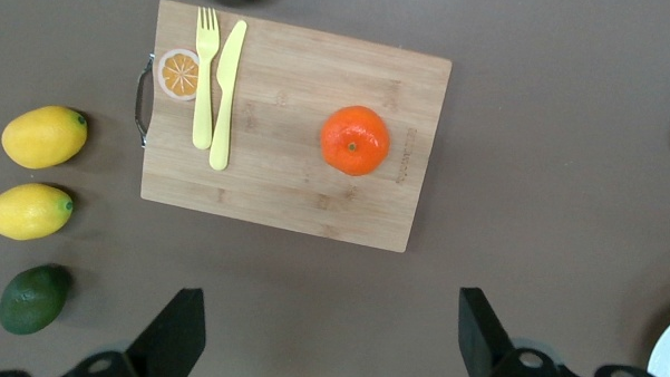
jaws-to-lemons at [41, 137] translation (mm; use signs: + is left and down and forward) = [+329, -33, +294]
